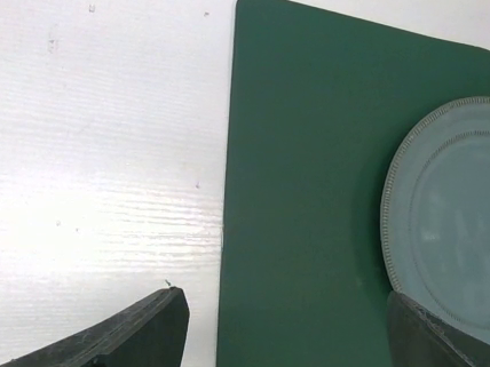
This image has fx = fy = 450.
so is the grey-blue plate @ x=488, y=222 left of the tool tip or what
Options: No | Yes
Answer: No
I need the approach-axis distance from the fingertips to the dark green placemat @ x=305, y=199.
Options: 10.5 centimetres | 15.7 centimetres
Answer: 15.7 centimetres
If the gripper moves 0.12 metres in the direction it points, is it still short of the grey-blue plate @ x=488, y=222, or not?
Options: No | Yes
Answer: Yes
